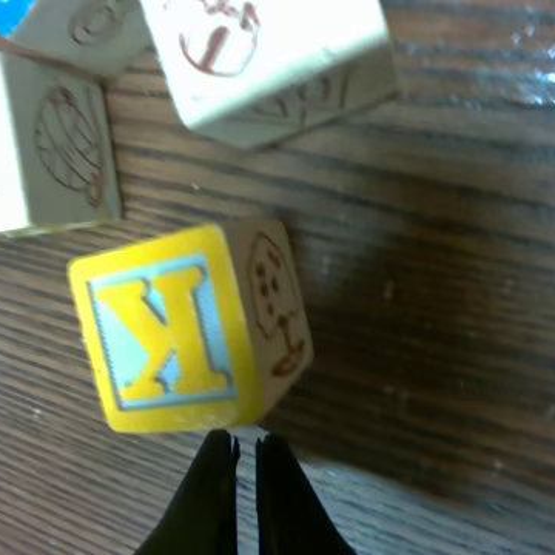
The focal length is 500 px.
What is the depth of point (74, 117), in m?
0.10
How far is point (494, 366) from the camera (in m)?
0.09
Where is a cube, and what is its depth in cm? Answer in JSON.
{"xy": [190, 307], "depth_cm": 7.3}
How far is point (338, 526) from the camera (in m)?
0.11
